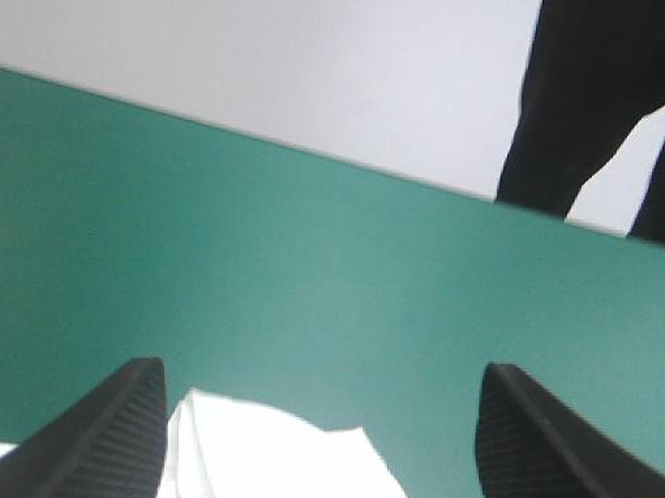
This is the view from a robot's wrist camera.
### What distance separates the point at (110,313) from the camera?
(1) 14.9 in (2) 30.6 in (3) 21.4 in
(1)

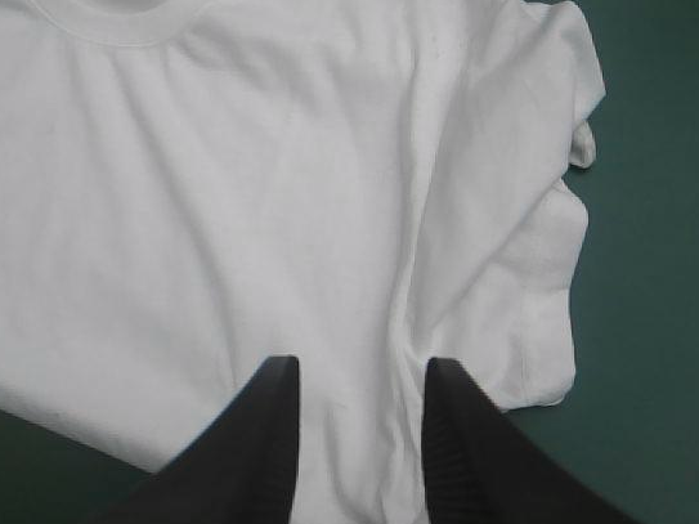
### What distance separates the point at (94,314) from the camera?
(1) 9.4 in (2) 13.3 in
(2)

